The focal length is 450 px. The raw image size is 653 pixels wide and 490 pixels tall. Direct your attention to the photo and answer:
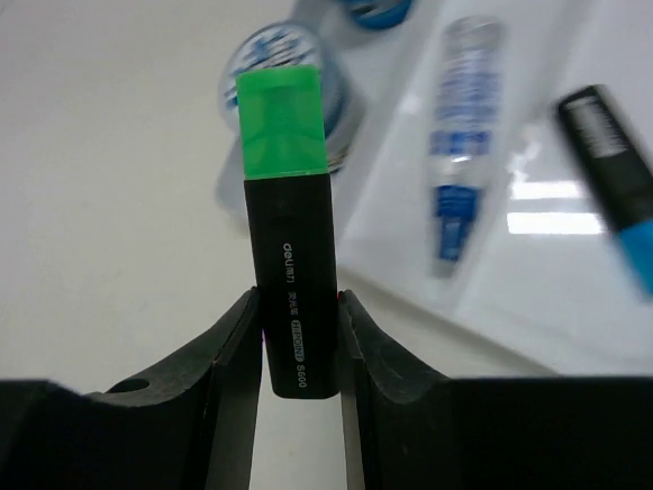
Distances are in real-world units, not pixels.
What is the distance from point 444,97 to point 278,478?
0.24m

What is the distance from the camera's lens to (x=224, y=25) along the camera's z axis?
1.143 ft

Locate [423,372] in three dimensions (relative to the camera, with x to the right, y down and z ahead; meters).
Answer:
(0.017, 0.023, 0.081)

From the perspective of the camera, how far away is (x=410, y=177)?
0.26 m

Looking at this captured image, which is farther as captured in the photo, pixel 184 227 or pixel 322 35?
pixel 184 227

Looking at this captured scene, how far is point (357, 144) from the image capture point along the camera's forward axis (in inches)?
10.38

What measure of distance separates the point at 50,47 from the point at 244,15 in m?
0.25

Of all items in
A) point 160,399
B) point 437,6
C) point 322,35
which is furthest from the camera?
point 322,35

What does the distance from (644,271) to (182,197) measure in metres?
0.29

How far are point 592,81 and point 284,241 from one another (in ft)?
0.63

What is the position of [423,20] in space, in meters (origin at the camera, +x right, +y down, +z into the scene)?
(0.059, -0.138, 0.272)

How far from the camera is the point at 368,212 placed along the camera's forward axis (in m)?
0.27

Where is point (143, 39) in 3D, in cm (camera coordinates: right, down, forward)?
(-16.3, -18.2, 38.8)

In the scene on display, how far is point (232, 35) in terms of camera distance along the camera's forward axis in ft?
1.13

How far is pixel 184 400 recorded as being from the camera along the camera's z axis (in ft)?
0.20

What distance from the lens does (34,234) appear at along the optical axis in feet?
1.36

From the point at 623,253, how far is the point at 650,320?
0.03 m

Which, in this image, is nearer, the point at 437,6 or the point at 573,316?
the point at 573,316

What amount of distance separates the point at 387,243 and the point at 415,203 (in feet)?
0.09

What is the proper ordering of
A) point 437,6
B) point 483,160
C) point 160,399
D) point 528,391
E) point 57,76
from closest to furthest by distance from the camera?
point 528,391, point 160,399, point 483,160, point 437,6, point 57,76

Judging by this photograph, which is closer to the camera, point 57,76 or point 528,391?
point 528,391

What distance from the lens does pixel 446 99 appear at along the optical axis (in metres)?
0.24

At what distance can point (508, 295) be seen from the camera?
22.9cm
